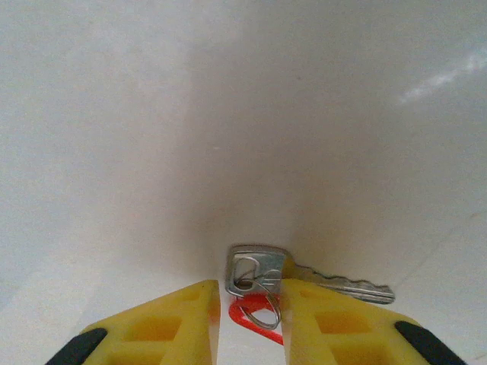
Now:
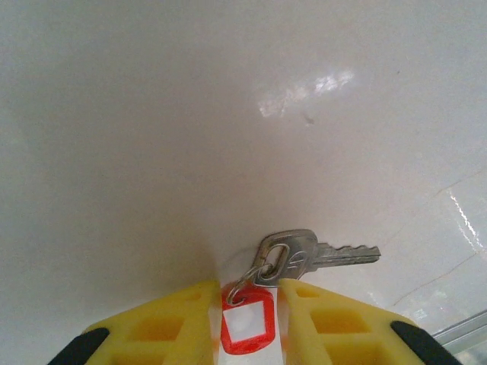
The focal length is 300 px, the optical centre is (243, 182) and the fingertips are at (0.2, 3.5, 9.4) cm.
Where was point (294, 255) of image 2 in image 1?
[268, 272]
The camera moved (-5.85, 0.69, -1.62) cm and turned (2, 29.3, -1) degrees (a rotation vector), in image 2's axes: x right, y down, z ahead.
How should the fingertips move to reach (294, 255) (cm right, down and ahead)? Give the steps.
Same point in image 1: (268, 272)
Lens distortion: small
With the camera's turn undone = (268, 272) rotated by (-2, -29.3, 1) degrees = (103, 292)
Disparity in x = 103 − 294 = -191 px
Pixels from centre = 103 − 243 = -140 px
Depth = (focal length × move right − pixels from centre × move ahead) / disparity = (300 × (-5.85) − (-140) × (-1.62)) / (-191) = (-1755 − 226.8) / (-191) = -1981.8 / (-191) = 10.4 cm
Right of the camera = (x − centre x) × depth / focal length = (294 − 243) × 10.4 / 300 = 1.8 cm
Down from the camera = (y − centre y) × depth / focal length = (255 − 182) × 10.4 / 300 = 2.5 cm
From the fingertips = (right, down, depth) − fingertips = (1.8, 2.5, 10.4) − (0.2, 3.5, 9.4) = (1.6, -1.0, 1.0) cm
If I closed now, would that point be between the fingertips? maybe
